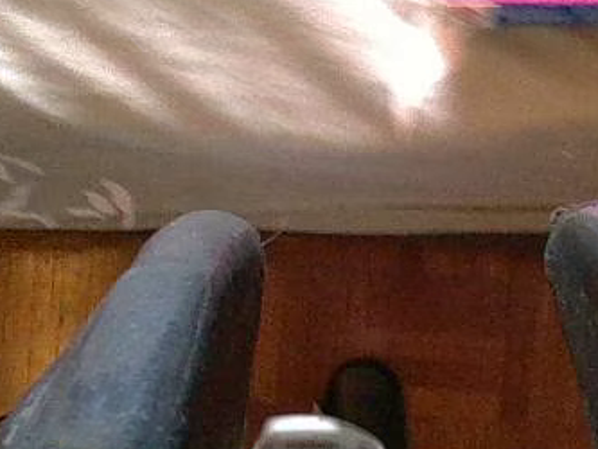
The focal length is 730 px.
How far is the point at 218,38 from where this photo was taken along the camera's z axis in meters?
0.263

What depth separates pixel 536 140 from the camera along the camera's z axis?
0.262 metres

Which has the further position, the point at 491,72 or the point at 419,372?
the point at 419,372

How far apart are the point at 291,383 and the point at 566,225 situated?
0.623 meters

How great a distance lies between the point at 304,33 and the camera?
0.254 metres

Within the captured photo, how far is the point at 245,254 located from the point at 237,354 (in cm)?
1.4

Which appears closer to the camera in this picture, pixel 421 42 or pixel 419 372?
pixel 421 42

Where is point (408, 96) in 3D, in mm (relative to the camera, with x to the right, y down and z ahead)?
(38, -45, 255)

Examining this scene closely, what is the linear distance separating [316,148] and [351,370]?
1.374ft

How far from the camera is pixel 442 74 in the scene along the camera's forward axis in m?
0.247

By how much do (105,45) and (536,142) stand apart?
6.28 inches

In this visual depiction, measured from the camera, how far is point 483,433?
0.655 meters

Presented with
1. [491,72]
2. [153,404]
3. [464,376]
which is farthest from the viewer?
[464,376]

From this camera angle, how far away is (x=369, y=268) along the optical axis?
681 millimetres

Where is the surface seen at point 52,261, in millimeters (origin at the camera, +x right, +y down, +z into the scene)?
(-233, 37, 725)

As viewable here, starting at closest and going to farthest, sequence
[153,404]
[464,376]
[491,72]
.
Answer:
[153,404] → [491,72] → [464,376]

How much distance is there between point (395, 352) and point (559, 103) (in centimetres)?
46.2

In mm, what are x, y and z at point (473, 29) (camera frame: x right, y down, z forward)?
(57, -63, 235)

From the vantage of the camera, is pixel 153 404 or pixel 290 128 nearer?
pixel 153 404

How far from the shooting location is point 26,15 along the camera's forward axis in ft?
0.901

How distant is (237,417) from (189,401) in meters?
0.019

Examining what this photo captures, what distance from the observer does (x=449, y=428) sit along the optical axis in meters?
0.662

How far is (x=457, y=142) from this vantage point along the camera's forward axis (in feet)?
0.887
